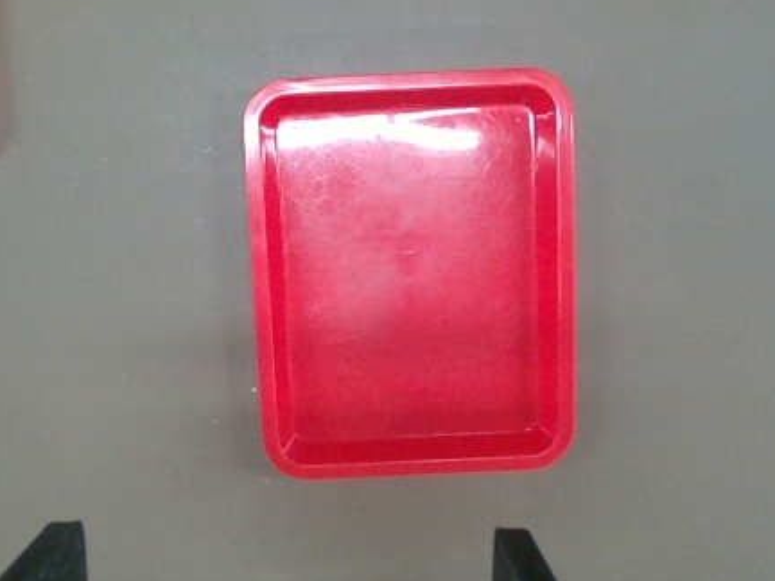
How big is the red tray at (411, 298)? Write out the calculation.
Actual size ≈ 33.0 cm
Opposite edges: (406, 74), (423, 474)
Apparent size = √((423 − 406)² + (474 − 74)²) = 400 px
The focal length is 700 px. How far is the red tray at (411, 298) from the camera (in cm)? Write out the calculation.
Distance = focal length × actual size ÷ apparent size = 700 × 33.0 ÷ 400 = 57.8 cm
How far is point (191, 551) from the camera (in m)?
0.633
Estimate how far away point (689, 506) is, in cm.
62.4
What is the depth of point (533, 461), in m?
0.586
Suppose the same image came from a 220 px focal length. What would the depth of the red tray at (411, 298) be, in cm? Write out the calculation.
Distance = focal length × actual size ÷ apparent size = 220 × 33.0 ÷ 400 = 18.1 cm
